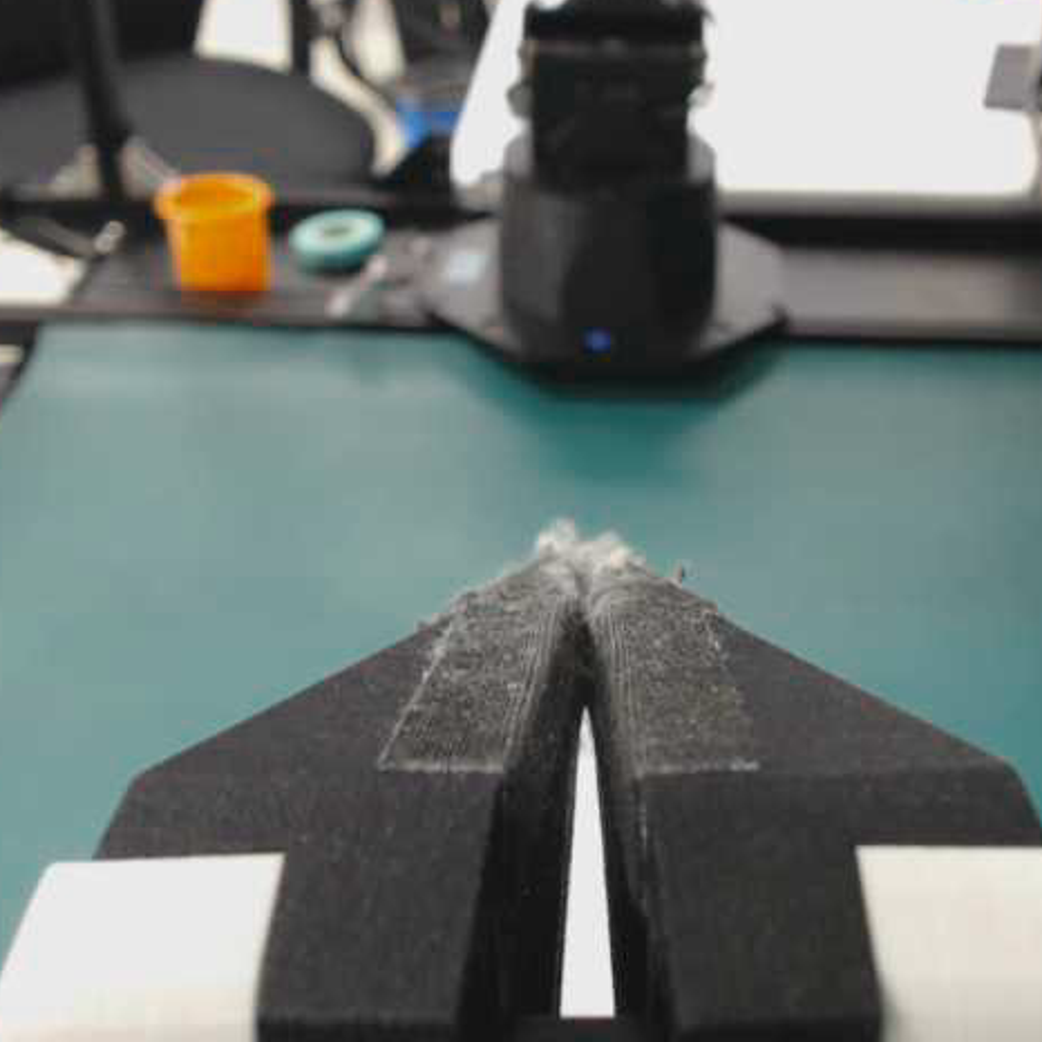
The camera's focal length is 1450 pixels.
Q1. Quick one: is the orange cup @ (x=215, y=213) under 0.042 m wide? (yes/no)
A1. No.

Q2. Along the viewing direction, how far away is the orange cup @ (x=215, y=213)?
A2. 834 mm.

